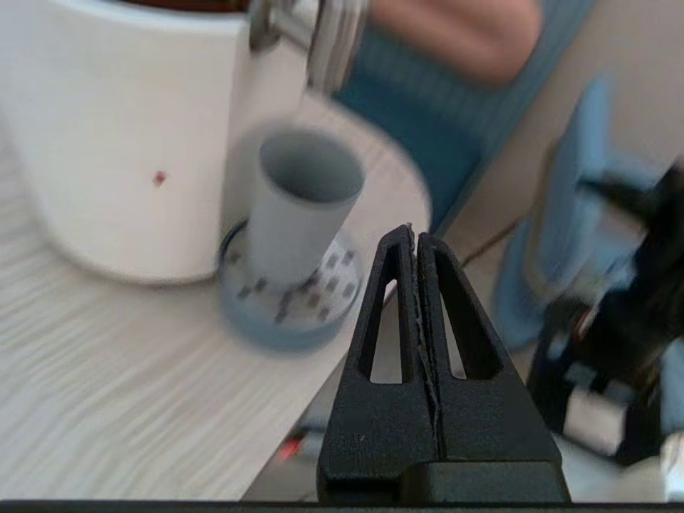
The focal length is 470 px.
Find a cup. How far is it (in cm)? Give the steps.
Pixel: (308, 186)
Endpoints: (251, 271), (330, 135)
Span in pixels = √((330 - 251)² + (271 - 135)²) = 157 px
Physical span ≈ 11.8 cm
Distance from the camera = focal length · physical span / span in pixels = 470 · 11.8 / 157 = 35.3 cm
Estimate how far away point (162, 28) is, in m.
0.227
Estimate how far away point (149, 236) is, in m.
0.333
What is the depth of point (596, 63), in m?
1.140
